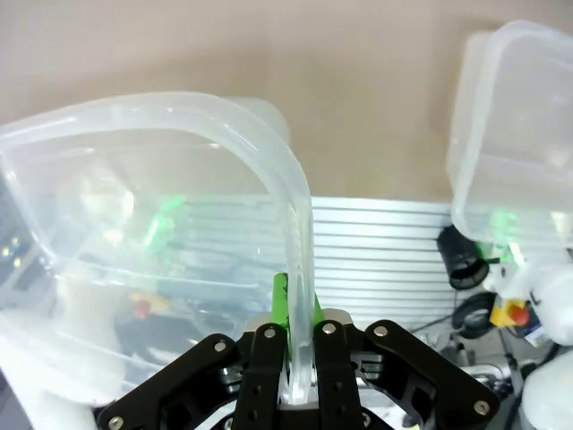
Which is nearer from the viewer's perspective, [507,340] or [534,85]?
[534,85]

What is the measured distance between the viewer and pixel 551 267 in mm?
418

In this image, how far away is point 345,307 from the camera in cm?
73.0

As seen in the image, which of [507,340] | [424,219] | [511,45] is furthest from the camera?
[507,340]

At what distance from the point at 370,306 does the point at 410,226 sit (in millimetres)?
242

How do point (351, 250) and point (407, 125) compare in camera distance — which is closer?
point (407, 125)

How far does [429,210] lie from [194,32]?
1.554 ft

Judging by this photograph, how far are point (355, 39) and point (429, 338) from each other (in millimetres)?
764

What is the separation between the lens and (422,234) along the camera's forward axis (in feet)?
1.91

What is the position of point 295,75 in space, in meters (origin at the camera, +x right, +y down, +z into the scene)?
(0.009, -0.146, 0.304)

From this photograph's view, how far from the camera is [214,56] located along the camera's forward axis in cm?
29.8

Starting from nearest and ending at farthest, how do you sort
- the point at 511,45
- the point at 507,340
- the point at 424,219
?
1. the point at 511,45
2. the point at 424,219
3. the point at 507,340

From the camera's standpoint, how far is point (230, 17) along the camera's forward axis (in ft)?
0.89

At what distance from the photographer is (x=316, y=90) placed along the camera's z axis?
0.31 m

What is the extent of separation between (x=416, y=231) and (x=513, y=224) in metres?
0.28

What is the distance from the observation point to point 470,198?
1.204ft

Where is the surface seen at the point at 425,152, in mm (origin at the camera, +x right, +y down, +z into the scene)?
(156, -78, 339)

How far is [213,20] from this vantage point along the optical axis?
0.27 meters

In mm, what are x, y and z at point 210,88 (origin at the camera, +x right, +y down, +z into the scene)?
(-80, -141, 319)

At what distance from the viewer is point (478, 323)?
2.301 feet

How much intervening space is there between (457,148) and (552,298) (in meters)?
0.33

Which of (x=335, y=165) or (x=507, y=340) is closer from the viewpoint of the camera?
(x=335, y=165)

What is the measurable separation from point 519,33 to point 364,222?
41.1 centimetres
